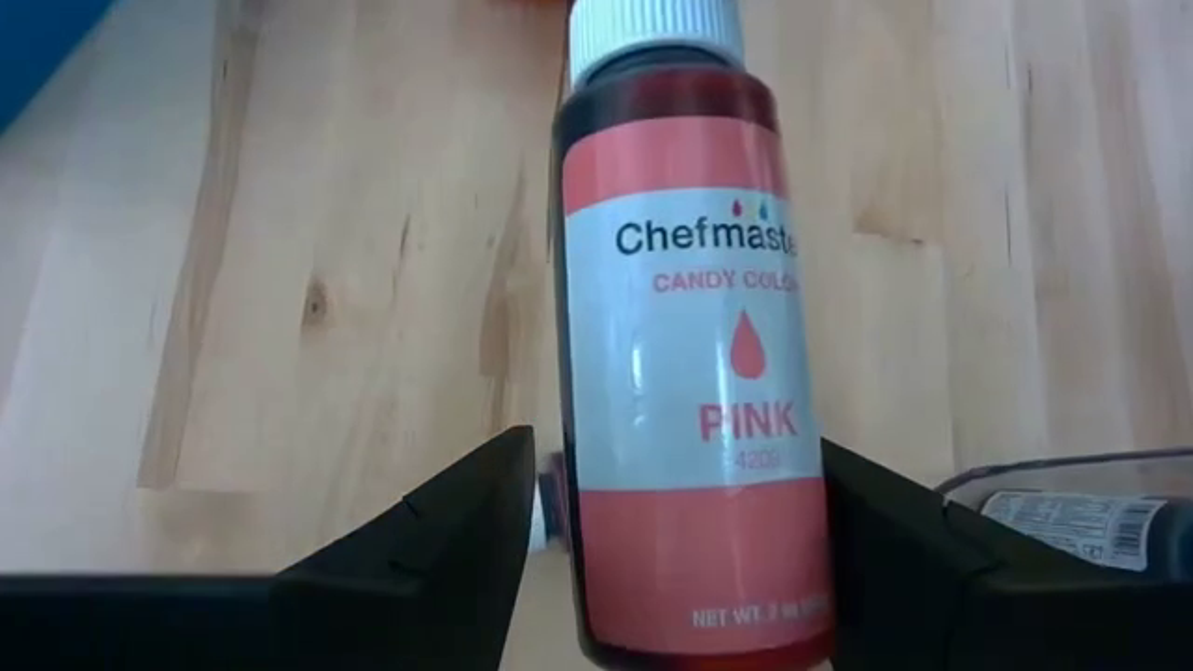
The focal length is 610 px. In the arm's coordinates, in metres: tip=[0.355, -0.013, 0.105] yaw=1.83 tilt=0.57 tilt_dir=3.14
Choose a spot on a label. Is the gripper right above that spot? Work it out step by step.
Label: pixel (707, 355)
Spot straight below the gripper: (657, 446)
Offset right in the picture ~ -0.004 m
Offset up in the picture ~ 0.009 m
Picture right, in the arm's axes = (cos(yaw), sin(yaw)) = (cos(1.83), sin(1.83)) = (-0.256, 0.967)
Picture up, in the arm's axes = (-sin(yaw), cos(yaw)) = (-0.967, -0.256)
Move = offset right * picture right + offset up * picture up = -0.004 * (-0.256, 0.967) + 0.009 * (-0.967, -0.256) = (-0.008, -0.006) m
Target = tip + move = (0.355, -0.013) + (-0.008, -0.006) = (0.347, -0.019) m
Distance to move = sqrt((-0.008)**2 + (-0.006)**2) = 0.010 m
Lined up (within 0.02 m)? 0.010 < 0.02, so yes
